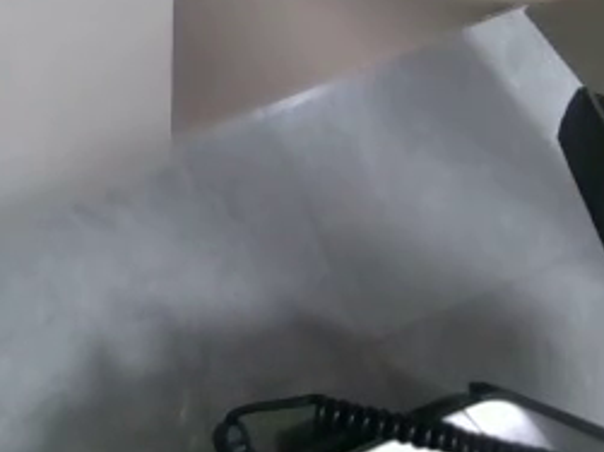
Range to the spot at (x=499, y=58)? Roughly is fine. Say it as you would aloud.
Eighty-eight centimetres
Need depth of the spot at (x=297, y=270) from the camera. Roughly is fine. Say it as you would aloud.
Eighty centimetres
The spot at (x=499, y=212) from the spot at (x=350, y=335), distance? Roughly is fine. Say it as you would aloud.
Twenty-one centimetres
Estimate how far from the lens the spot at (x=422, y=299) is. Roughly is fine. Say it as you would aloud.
Eighty-three centimetres
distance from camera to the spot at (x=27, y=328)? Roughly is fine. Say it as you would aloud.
Seventy-three centimetres
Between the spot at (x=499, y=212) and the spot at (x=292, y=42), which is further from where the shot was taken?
The spot at (x=499, y=212)
